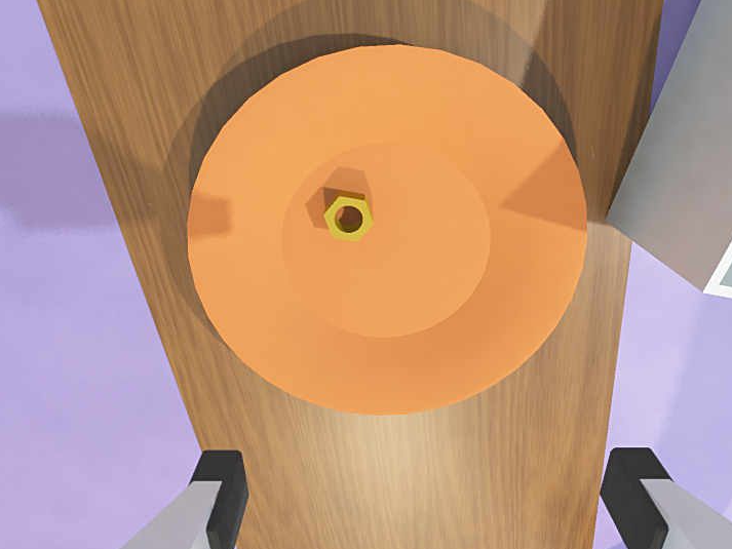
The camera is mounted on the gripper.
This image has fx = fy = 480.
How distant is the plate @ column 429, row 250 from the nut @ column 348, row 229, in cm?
It's about 4.1 centimetres.
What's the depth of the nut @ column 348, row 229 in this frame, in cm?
About 21.7 centimetres.
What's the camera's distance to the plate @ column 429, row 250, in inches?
The plate @ column 429, row 250 sits about 9.0 inches away.
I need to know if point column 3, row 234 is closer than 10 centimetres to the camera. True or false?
false
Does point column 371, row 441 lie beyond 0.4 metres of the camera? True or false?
false
